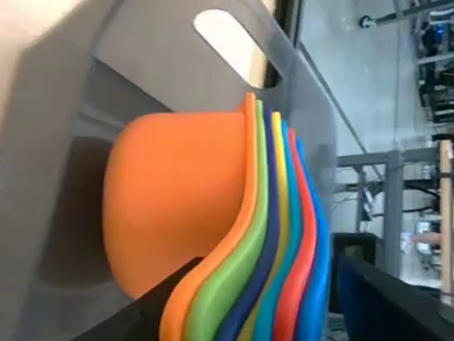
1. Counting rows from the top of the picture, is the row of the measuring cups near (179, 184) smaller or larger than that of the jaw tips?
The row number is smaller for the measuring cups near (179, 184).
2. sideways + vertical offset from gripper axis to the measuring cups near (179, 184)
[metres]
It's 0.029 m to the left and 0.020 m up in the gripper's frame.
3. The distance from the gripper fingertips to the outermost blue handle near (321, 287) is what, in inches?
The gap is 0.9 in.
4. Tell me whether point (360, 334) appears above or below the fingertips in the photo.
Point (360, 334) appears below the fingertips in the photo.
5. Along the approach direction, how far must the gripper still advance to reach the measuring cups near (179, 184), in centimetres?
Close to 2.0 cm.
